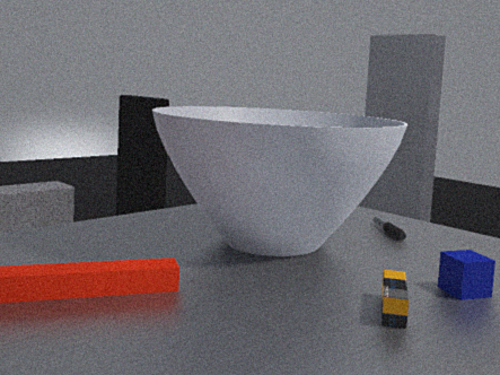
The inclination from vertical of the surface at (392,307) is 0 deg.
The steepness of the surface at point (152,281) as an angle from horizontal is 90 deg.
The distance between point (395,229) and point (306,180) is 16.9 cm.
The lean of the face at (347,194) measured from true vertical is 33 deg.
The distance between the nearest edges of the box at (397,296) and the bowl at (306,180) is 6.9 cm.
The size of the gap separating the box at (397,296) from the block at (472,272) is 3.9 cm.
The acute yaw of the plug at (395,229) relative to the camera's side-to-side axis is 79 deg.
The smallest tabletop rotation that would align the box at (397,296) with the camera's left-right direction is 78 deg.
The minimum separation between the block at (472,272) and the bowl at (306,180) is 7.6 cm.
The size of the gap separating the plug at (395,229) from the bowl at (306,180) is 5.8 cm.
